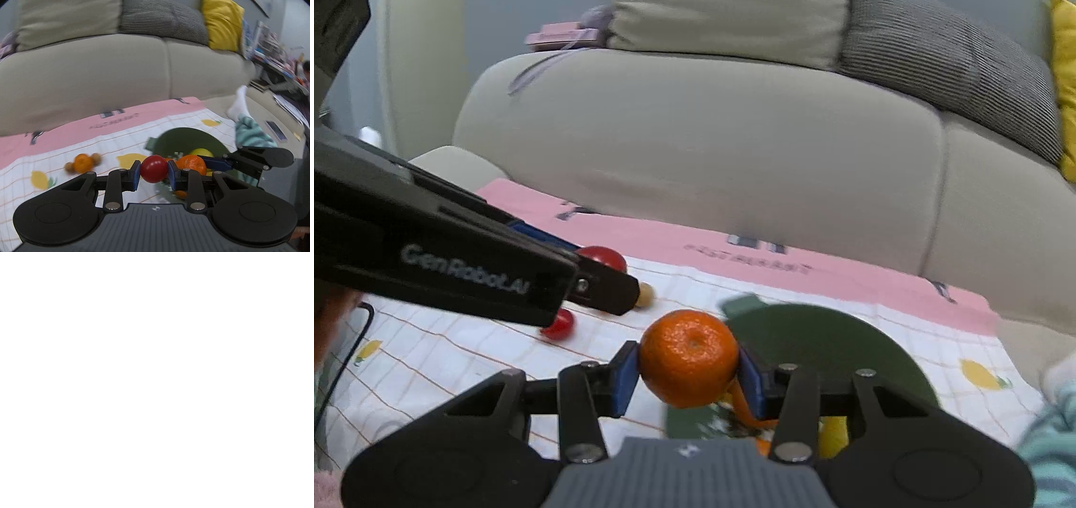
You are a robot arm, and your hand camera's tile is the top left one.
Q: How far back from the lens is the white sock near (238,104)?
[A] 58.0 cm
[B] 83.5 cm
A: A
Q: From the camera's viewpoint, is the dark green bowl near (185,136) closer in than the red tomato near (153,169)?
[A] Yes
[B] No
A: B
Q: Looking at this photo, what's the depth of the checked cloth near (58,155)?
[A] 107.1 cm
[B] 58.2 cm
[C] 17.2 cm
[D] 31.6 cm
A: D
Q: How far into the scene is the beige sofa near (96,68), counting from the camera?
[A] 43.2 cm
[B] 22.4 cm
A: A
